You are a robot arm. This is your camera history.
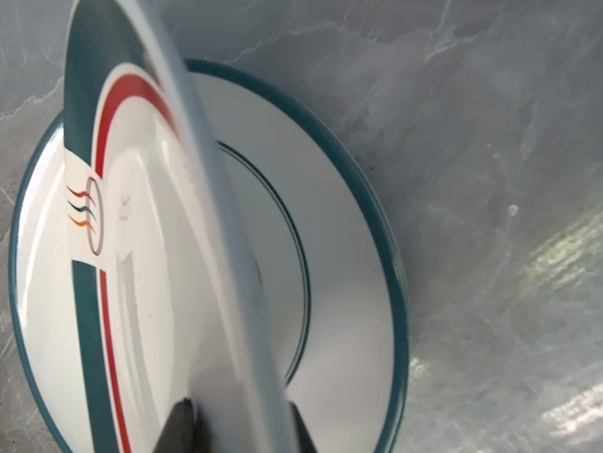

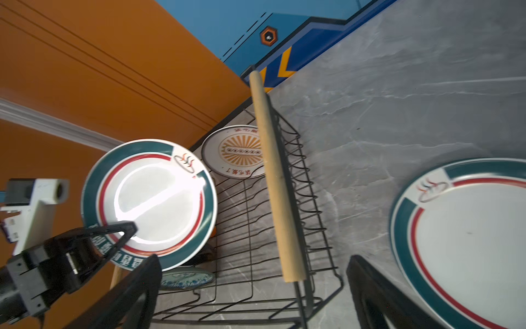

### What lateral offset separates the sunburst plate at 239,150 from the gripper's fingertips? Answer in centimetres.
Left: 3.5 cm

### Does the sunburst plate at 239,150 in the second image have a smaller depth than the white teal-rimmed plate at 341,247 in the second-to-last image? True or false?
False

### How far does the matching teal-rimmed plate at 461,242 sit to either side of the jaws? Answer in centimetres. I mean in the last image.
Right: 25.1 cm

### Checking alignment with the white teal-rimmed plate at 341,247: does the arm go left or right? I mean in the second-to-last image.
Right

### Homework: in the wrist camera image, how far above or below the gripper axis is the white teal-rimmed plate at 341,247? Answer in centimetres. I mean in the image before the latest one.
Up: 1.2 cm

